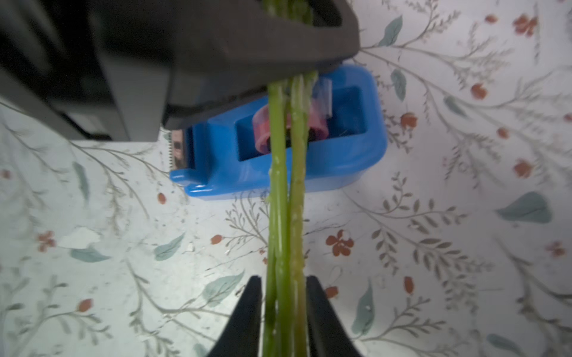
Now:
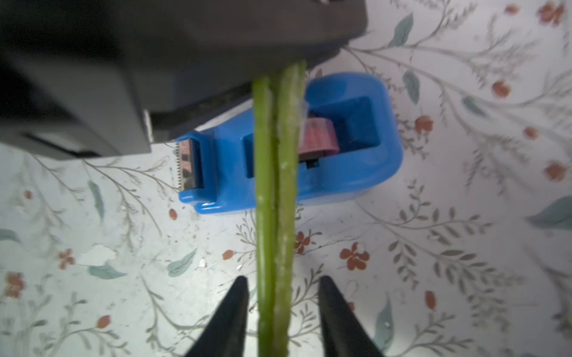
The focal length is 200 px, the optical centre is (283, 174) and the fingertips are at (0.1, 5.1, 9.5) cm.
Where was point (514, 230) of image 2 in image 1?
[486, 221]
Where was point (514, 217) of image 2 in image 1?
[486, 209]
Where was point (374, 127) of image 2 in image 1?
[361, 115]
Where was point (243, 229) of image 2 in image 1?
[232, 215]
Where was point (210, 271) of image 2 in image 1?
[198, 256]
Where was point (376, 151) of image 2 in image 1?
[363, 139]
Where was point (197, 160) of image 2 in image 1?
[189, 142]
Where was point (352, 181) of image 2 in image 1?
[339, 165]
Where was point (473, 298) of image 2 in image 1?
[447, 284]
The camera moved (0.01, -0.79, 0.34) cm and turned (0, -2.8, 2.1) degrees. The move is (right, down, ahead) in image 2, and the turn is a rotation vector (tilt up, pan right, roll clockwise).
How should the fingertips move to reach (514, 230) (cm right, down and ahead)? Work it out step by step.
Match in image 1: (486, 221)
Lens distortion: small
Without the rotation = (486, 221) rotated by (0, 2.8, -2.1) degrees = (509, 215)
Disparity in y = 215 - 230 = -15 px
Pixels from centre = 215 - 174 = 41 px
Depth = (focal length * move down - pixels from centre * move ahead) / disparity = (200 * (-0.79) - 41 * 0.34) / (-15) = (-158 - 13.94) / (-15) = -171.94 / (-15) = 11.5 cm
Right of the camera ≈ 13.3 cm
Down from the camera ≈ 3.0 cm
From the fingertips = (right, down, depth) - fingertips = (13.3, 3.0, 11.5) - (0.1, 5.1, 9.5) = (13.2, -2.1, 2.0) cm
Would the fingertips close on that exact spot? no
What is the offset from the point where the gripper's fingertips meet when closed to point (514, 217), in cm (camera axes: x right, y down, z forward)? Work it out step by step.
Match in image 1: (486, 209)
Lens distortion: small
Without the rotation = (486, 209) rotated by (0, 2.8, -2.1) degrees = (508, 203)
Disparity in y = 203 - 217 = -14 px
Pixels from centre = 203 - 174 = 29 px
Depth = (focal length * move down - pixels from centre * move ahead) / disparity = (200 * (-0.79) - 29 * 0.34) / (-14) = (-158 - 9.86) / (-14) = -167.86 / (-14) = 12.0 cm
Right of the camera ≈ 13.9 cm
Down from the camera ≈ 2.4 cm
From the fingertips = (right, down, depth) - fingertips = (13.9, 2.4, 12.0) - (0.1, 5.1, 9.5) = (13.8, -2.7, 2.5) cm
Would the fingertips close on that exact spot? no
